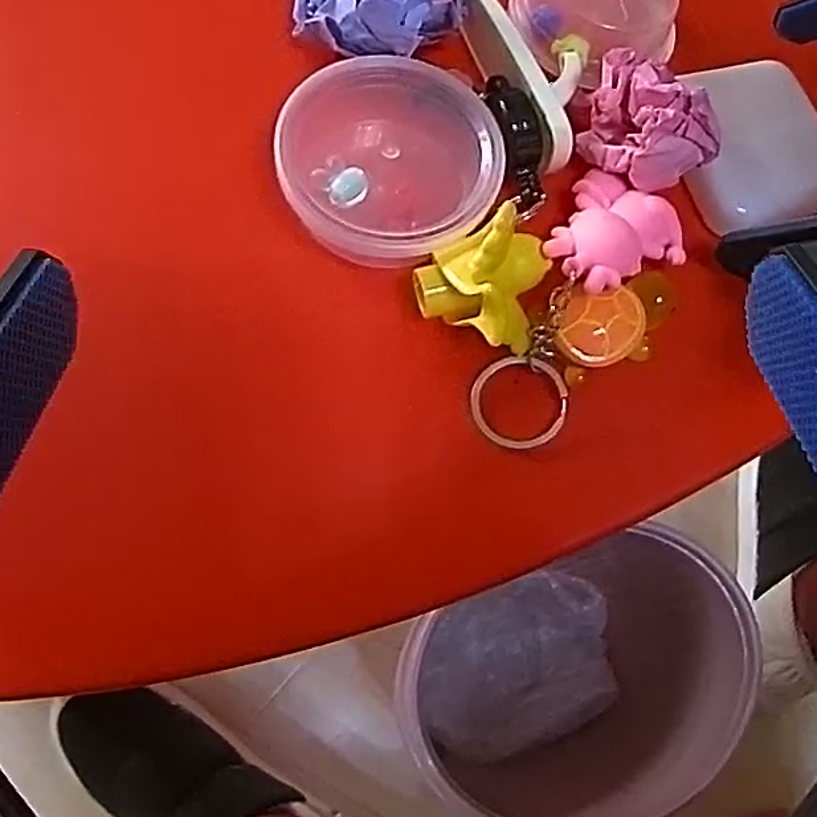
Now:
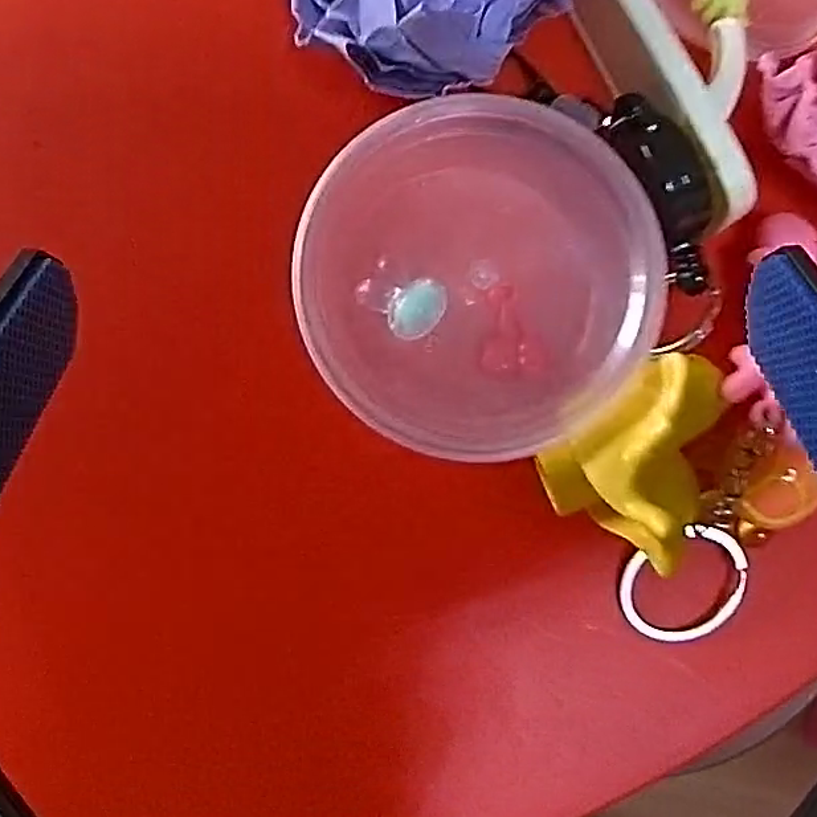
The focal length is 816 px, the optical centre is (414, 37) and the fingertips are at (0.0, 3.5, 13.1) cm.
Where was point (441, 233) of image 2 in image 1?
[364, 131]
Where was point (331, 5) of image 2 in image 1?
[319, 11]
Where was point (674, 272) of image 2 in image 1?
[517, 186]
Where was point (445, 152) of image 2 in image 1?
[372, 86]
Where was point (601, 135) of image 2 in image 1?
[473, 91]
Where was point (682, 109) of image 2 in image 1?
[525, 84]
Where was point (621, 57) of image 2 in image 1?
[493, 58]
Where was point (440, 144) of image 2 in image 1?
[370, 81]
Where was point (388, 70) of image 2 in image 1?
[350, 44]
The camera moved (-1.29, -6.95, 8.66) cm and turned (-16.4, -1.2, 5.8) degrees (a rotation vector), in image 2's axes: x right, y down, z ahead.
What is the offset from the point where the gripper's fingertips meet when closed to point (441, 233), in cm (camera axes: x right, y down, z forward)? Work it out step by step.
Match in image 1: (364, 131)
Lens distortion: small
With the camera's turn undone = (364, 131) rotated by (16.4, 1.2, -5.8) degrees = (379, -100)
Shift in y = -100 - 233 = -333 px
Pixels from centre = -100 - 37 = -137 px
Depth = (focal length * move down - pixels from centre * move ahead) / shift = (816 * (-6.95) - (-137) * 8.66) / (-333) = (-5671.2 - (-1186.42)) / (-333) = -4484.78 / (-333) = 13.5 cm
Right of the camera = (x - centre x) * depth / focal length = (441 - 414) * 13.5 / 816 = 0.4 cm
Down from the camera = (y - centre y) * depth / focal length = (233 - 37) * 13.5 / 816 = 3.2 cm
Offset = (right, down, depth) - fingertips = (0.4, 3.2, 13.5) - (0.0, 3.5, 13.1) = (0.4, -0.3, 0.4) cm
Would closing now pinch that exact spot? yes
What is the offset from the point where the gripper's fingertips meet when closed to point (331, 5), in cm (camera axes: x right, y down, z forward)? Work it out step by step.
Match in image 1: (319, 11)
Lens distortion: small
With the camera's turn undone = (319, 11) rotated by (16.4, 1.2, -5.8) degrees = (318, -221)
Shift in y = -221 - 5 = -226 px
Pixels from centre = -221 - 37 = -258 px
Depth = (focal length * move down - pixels from centre * move ahead) / shift = (816 * (-6.95) - (-258) * 8.66) / (-226) = (-5671.2 - (-2234.28)) / (-226) = -3436.92 / (-226) = 15.2 cm
Right of the camera = (x - centre x) * depth / focal length = (331 - 414) * 15.2 / 816 = -1.5 cm
Down from the camera = (y - centre y) * depth / focal length = (5 - 37) * 15.2 / 816 = -0.6 cm
Offset = (right, down, depth) - fingertips = (-1.5, -0.6, 15.2) - (0.0, 3.5, 13.1) = (-1.5, -4.1, 2.1) cm
Would closing now pinch that exact spot? no
